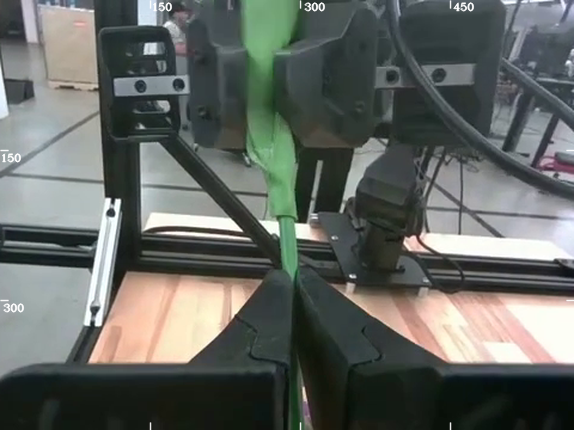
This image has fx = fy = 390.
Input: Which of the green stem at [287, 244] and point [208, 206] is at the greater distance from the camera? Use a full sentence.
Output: When the green stem at [287, 244] and point [208, 206] are compared by camera distance, the farther is point [208, 206].
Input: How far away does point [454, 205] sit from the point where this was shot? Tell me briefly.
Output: The camera is separated from point [454, 205] by 3.30 m.
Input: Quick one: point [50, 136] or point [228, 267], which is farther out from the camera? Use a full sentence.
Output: Comparing point [228, 267] with point [50, 136], the object at greater depth is point [50, 136].
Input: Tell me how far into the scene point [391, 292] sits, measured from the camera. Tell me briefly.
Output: Looking through the camera, point [391, 292] is about 0.57 m away.
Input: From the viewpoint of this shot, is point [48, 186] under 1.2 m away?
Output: No.
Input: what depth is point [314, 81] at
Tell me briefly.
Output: Point [314, 81] lies at roughly 0.13 m from the camera.
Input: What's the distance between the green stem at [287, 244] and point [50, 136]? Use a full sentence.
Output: Between the green stem at [287, 244] and point [50, 136], the distance is 4.13 m.
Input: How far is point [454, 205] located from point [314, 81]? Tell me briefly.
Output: The estimated distance from point [314, 81] to point [454, 205] is 3.45 m.
